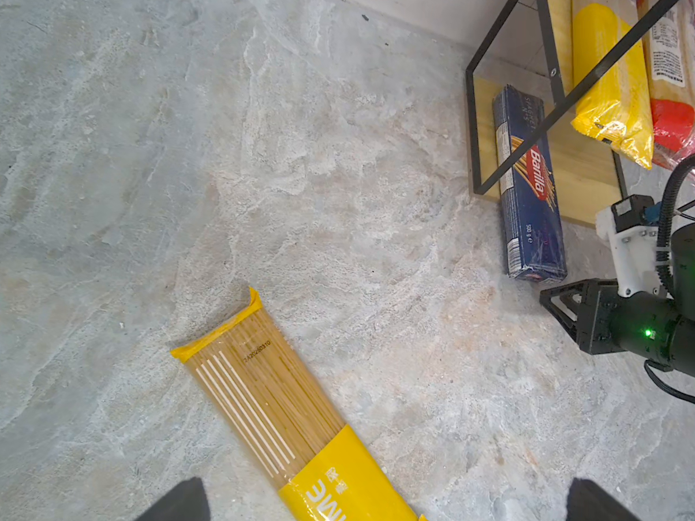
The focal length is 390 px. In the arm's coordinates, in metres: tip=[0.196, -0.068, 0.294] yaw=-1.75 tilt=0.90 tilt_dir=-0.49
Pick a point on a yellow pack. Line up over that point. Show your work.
Yellow pack: pixel (294, 436)
Spot straight below the gripper: (277, 450)
Offset right in the picture ≈ 0.014 m
Offset up in the picture ≈ 0.011 m
Picture right, in the arm's axes = (cos(yaw), sin(yaw)) = (cos(-1.75), sin(-1.75)) = (-0.178, -0.984)
Picture up, in the arm's axes = (-sin(yaw), cos(yaw)) = (0.984, -0.178)
Move = offset right × picture right + offset up × picture up = 0.014 × (-0.178, -0.984) + 0.011 × (0.984, -0.178) = (0.008, -0.016) m
Target = tip + move = (0.196, -0.068) + (0.008, -0.016) = (0.204, -0.084) m
Distance to move = √(0.008² + (-0.016)²) = 0.018 m
Already lined up (within 0.02 m)? 0.018 < 0.02, so yes
